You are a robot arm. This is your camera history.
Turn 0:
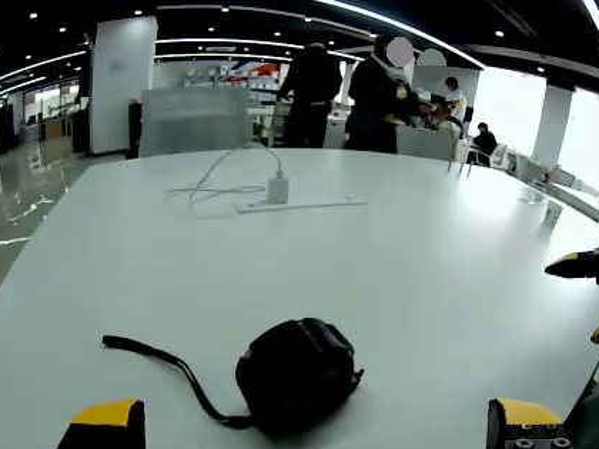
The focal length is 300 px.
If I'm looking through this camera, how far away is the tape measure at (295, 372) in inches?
Its depth is about 7 inches.
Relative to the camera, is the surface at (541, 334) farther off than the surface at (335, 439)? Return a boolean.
true
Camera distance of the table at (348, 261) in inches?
18 inches or so.
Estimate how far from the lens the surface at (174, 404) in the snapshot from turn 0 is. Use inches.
8 inches, roughly.
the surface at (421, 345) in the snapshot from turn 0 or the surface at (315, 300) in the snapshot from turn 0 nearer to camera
Closer: the surface at (421, 345) in the snapshot from turn 0
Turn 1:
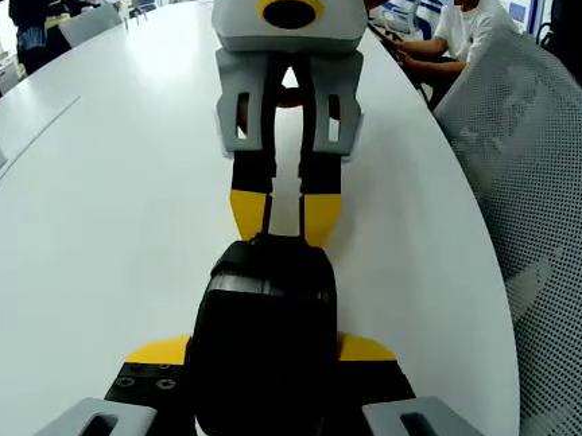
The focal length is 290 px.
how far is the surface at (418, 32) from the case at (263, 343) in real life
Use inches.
roughly 140 inches
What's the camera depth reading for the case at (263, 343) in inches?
Roughly 3 inches.
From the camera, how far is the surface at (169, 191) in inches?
Maybe 9 inches.
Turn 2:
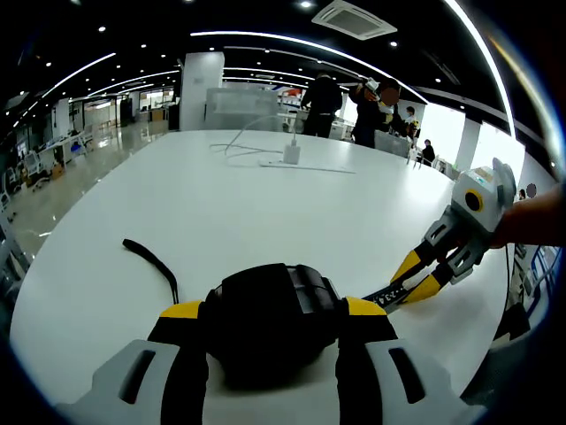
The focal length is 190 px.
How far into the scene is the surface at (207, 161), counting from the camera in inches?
It's roughly 19 inches from the lens.
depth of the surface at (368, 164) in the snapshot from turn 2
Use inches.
29 inches or so.
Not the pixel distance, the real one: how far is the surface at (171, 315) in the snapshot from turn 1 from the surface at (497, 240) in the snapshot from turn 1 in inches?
They're about 12 inches apart.
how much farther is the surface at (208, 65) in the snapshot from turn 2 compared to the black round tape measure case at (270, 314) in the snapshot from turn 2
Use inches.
By about 118 inches.
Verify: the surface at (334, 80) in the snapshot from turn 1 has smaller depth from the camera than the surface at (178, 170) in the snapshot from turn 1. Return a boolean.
true
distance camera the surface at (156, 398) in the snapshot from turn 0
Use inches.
Looks like 8 inches.
